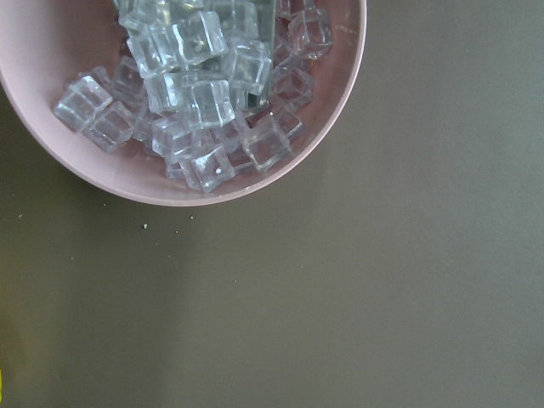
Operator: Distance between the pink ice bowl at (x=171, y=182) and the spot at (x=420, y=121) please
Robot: 19.5 cm.
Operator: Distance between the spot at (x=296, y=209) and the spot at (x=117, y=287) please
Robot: 15.6 cm.
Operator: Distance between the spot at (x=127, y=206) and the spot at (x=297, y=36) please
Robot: 18.1 cm.
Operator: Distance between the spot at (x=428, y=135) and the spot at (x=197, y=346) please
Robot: 25.0 cm.
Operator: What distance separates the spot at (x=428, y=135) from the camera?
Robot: 30.7 cm.
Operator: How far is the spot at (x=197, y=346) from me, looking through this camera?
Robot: 32.1 cm.
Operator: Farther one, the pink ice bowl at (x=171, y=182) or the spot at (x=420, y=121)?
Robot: The spot at (x=420, y=121).
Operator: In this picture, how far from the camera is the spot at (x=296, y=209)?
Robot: 31.2 cm.
